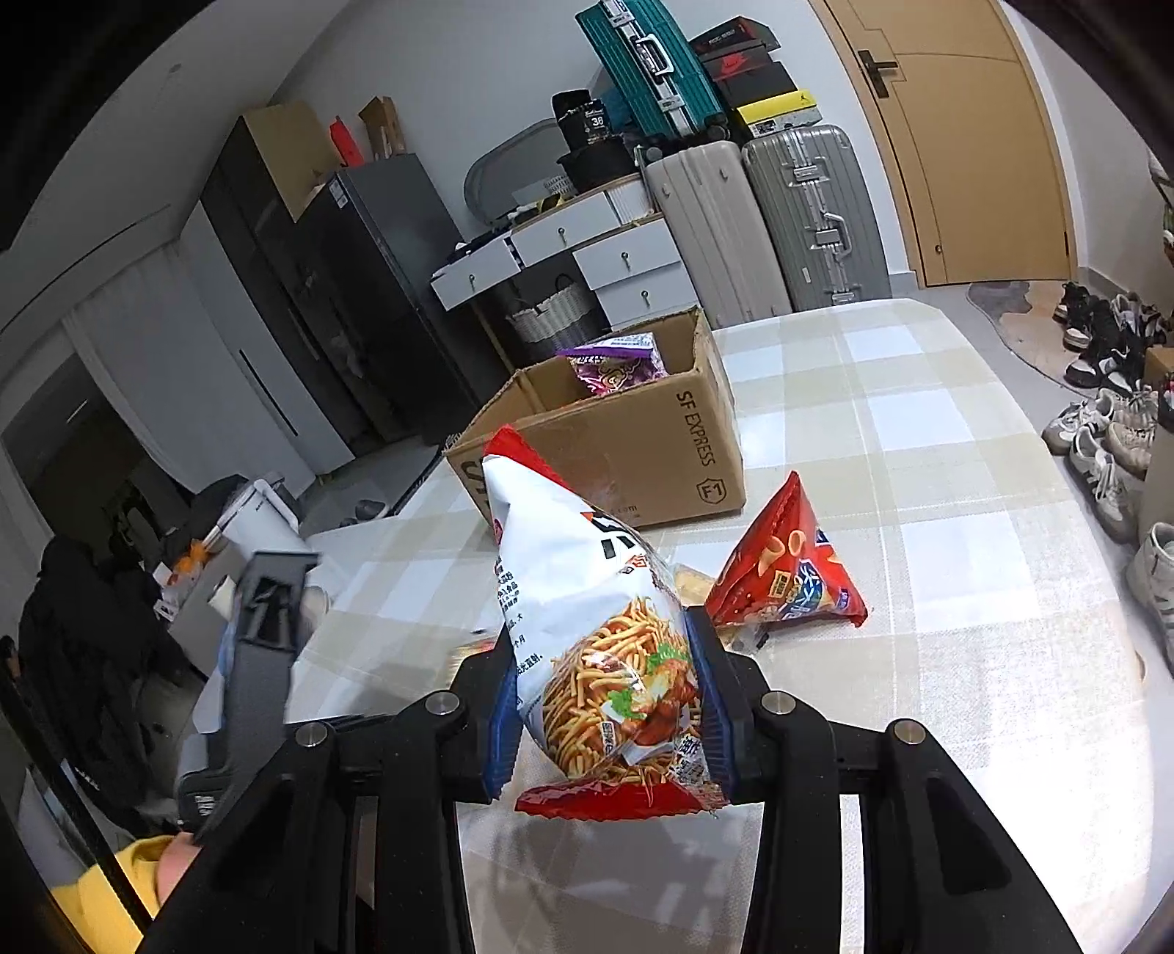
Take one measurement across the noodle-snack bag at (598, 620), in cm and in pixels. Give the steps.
Physical size ≈ 4.4 cm
Endpoints: (506, 629), (682, 612)
Apparent size = √((682 - 506)² + (629 - 612)²) = 177 px
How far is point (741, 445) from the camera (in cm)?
38.5
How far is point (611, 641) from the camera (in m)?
0.10
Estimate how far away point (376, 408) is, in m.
2.49
